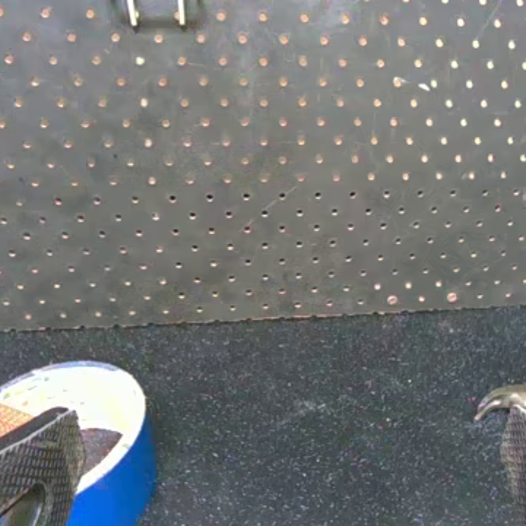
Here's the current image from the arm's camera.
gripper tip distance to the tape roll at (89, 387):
21.1cm
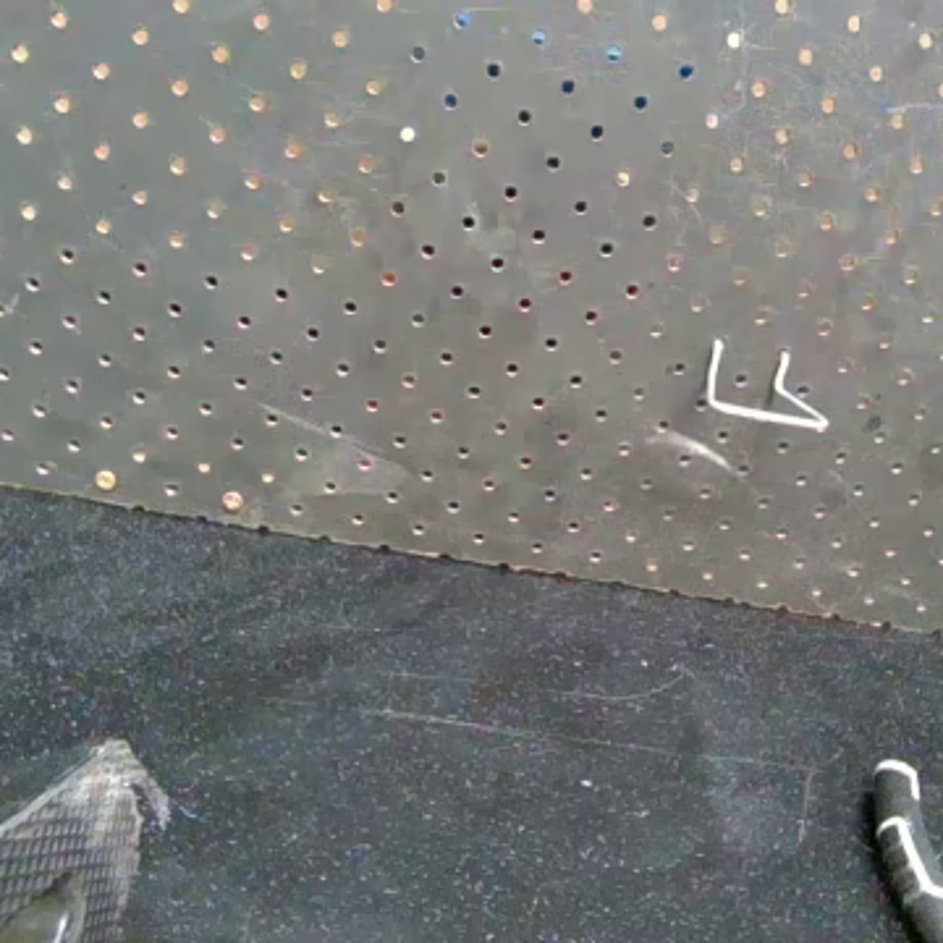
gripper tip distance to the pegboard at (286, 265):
25.9cm
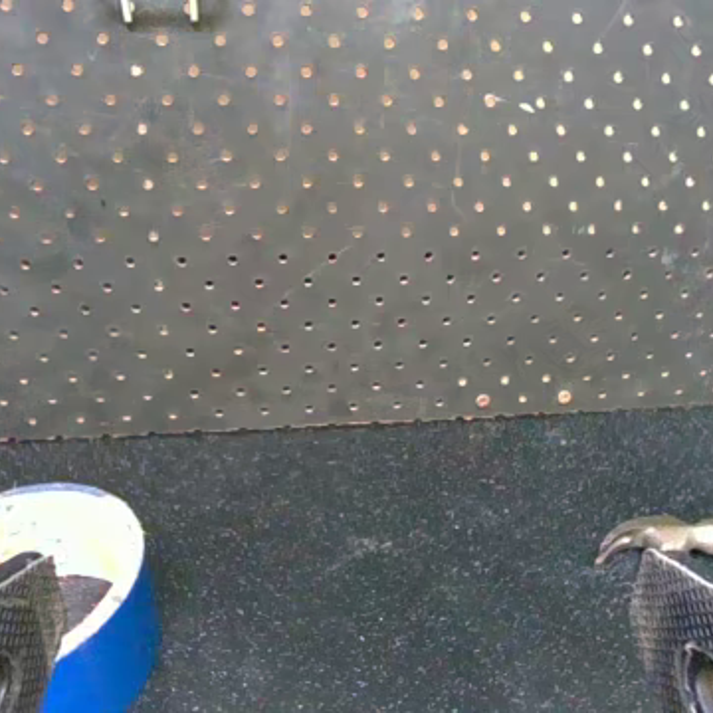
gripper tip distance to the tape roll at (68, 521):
20.9cm
